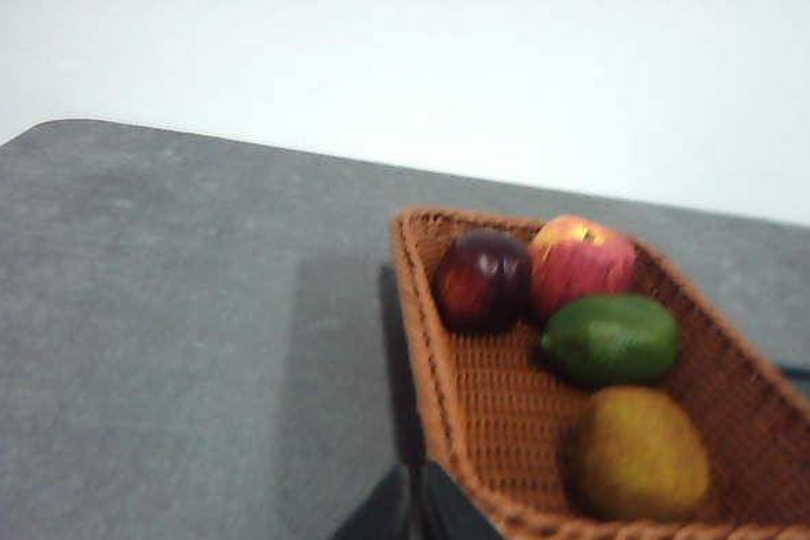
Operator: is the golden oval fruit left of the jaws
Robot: no
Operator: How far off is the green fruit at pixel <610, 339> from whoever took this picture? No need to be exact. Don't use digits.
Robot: fourteen inches
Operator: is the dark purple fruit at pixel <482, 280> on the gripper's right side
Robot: yes
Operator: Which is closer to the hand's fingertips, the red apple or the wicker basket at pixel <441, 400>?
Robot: the wicker basket
